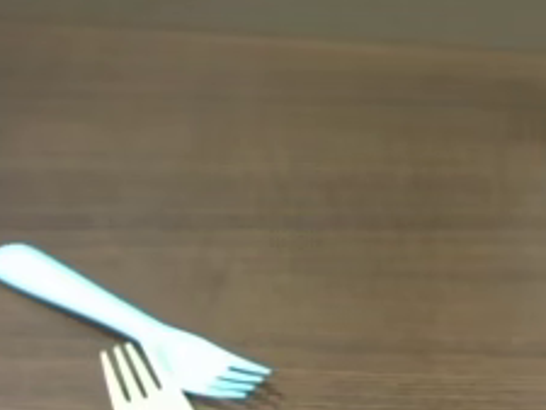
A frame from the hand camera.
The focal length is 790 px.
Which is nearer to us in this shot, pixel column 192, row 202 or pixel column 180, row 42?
pixel column 192, row 202

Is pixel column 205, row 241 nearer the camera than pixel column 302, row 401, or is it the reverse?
pixel column 302, row 401

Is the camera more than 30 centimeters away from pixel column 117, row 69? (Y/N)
Y

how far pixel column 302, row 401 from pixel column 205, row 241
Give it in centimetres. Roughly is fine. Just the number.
12

